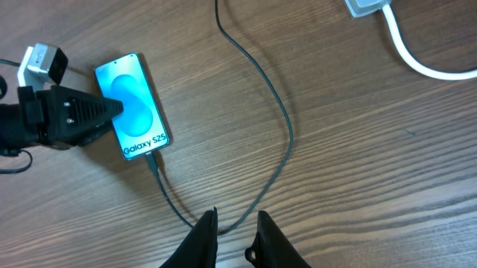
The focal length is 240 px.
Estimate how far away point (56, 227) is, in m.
0.39
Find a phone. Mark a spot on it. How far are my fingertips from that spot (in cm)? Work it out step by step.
Where the fingertips would meet: at (235, 222), depth ≈ 9.5 cm
Phone: at (139, 129), depth ≈ 34.6 cm
Forward = object depth − fingertip depth = 34.6 − 9.5 = 25.1 cm
Right of the fingertips ≈ -13.8 cm
Down from the fingertips ≈ -4.1 cm
Distance = √(forward² + right² + down²) = √(25.1² + (-13.8)² + (-4.1)²) = 28.9 cm
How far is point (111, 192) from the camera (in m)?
0.37
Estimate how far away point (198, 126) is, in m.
0.34
